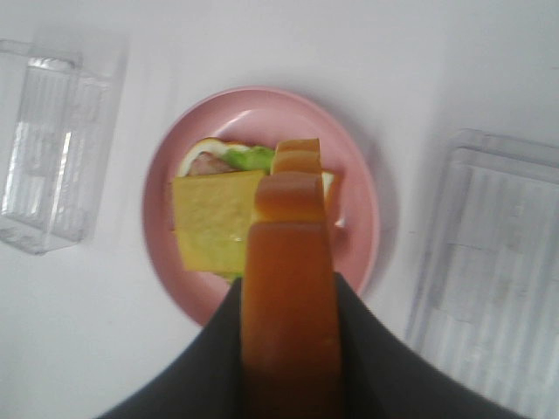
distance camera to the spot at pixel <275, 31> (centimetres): 37.5
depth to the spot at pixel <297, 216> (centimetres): 10.0
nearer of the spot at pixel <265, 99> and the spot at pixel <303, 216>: spot at pixel <303, 216>
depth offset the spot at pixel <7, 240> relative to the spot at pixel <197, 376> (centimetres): 34.4
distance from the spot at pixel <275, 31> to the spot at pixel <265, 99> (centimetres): 6.6
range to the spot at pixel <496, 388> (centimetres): 30.8
